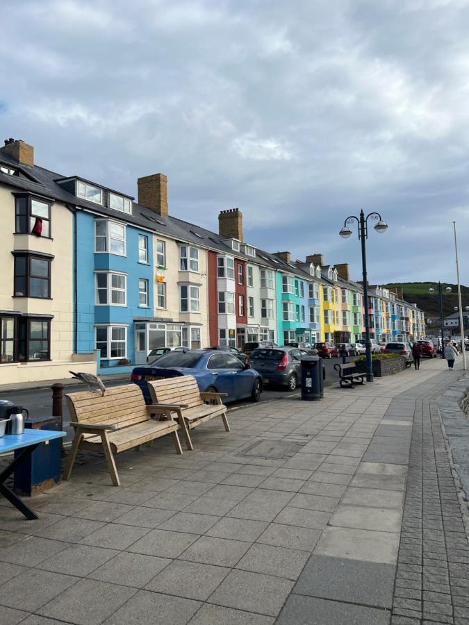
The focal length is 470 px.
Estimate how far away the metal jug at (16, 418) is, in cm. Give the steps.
Opposite edges: (17, 406), (17, 434)
Real size ~ 27.5 cm
Size in pixels = 434 - 406 = 28 px
Depth = focal length * real size / size in pixels = 470 * 27.5 / 28 = 461.6 cm
